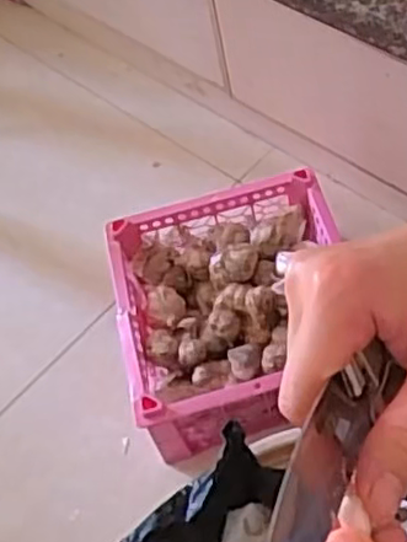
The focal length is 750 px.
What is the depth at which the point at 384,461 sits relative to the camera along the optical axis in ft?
0.749

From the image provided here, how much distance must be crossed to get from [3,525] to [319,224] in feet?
1.328

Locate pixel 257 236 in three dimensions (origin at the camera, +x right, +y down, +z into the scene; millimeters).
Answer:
(55, -35, 758)

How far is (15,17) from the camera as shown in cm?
120.1

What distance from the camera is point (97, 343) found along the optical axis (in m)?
0.834

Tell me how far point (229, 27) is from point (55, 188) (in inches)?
12.59

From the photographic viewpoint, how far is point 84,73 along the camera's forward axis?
1.100m

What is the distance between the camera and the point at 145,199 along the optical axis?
3.066 feet

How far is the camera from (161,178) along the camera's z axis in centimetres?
95.1

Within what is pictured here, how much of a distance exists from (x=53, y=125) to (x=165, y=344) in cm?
45.6

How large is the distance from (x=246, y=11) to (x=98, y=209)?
1.041ft

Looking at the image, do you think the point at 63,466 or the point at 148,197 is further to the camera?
the point at 148,197

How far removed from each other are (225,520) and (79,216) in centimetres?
51.7

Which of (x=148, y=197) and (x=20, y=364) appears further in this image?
(x=148, y=197)

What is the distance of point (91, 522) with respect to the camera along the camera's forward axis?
74.0 centimetres

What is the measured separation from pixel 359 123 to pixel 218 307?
237mm

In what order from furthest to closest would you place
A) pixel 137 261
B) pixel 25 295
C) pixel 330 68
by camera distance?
pixel 25 295
pixel 137 261
pixel 330 68

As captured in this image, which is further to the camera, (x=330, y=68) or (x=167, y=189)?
(x=167, y=189)

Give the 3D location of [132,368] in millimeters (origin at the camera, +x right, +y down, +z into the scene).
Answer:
(-61, 84, 701)

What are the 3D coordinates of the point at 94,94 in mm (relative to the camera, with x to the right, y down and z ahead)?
(-155, -252, 1070)

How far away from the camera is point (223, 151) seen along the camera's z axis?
3.164 ft

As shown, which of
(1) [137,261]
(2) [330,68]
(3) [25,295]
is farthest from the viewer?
(3) [25,295]

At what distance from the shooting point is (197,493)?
46.8cm
